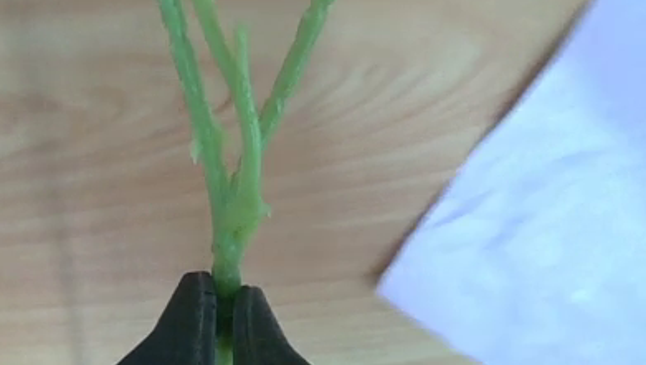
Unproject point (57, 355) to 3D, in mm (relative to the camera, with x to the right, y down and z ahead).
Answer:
(-98, 64, 251)

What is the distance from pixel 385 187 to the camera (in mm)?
264

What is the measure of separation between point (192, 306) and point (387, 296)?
0.513ft

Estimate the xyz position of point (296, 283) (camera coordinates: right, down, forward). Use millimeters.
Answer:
(-10, 37, 264)

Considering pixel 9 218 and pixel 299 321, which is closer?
pixel 9 218

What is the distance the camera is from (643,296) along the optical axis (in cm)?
29.1

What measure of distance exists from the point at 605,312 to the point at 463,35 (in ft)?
0.401

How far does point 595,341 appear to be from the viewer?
291 mm

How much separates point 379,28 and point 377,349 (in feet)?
0.390

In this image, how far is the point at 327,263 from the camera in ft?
0.870

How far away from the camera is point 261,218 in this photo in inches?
10.07

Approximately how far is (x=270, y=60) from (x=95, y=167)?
71 mm

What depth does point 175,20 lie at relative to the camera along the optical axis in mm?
235

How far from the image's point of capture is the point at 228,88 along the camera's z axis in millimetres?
242

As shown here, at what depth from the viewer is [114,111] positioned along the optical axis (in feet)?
0.787

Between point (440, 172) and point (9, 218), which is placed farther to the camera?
point (440, 172)

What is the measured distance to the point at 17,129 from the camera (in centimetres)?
23.4

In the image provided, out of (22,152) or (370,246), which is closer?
(22,152)

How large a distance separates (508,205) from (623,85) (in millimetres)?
59

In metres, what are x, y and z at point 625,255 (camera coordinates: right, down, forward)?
(0.114, 0.028, 0.286)

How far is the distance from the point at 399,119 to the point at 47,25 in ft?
0.413
